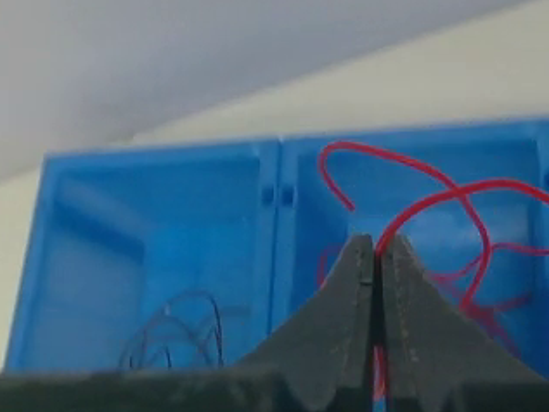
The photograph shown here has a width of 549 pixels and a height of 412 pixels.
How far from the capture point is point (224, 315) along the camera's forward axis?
478mm

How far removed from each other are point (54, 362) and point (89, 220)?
89 millimetres

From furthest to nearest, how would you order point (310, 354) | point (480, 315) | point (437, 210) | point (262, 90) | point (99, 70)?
point (262, 90) > point (99, 70) > point (437, 210) > point (480, 315) > point (310, 354)

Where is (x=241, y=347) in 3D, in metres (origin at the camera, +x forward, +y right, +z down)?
(0.465, -0.020, 0.093)

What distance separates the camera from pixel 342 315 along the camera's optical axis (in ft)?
0.32

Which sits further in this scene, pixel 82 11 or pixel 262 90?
pixel 262 90

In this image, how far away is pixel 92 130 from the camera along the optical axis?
545 mm

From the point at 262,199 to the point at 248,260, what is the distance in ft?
0.37

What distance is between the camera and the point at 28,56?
0.46 m

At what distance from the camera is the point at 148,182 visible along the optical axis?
1.427 ft

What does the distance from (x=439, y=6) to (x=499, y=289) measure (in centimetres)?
20.9

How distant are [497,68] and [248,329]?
25.8 centimetres

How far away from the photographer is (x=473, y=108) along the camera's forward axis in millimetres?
473

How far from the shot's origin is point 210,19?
0.45 meters

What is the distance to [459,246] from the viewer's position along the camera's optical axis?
43.7cm

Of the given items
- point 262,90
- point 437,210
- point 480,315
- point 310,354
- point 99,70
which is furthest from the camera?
point 262,90

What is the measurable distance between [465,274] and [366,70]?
0.18 meters

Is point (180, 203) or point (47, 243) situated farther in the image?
point (180, 203)

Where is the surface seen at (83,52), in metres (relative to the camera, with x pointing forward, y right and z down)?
(0.462, -0.123, -0.101)

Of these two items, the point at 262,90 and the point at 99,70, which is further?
the point at 262,90

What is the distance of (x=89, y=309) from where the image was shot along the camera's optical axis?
0.45 metres

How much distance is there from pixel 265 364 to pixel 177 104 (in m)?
0.47

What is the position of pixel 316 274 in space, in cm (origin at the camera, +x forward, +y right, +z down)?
(39.5, 2.5, 3.9)
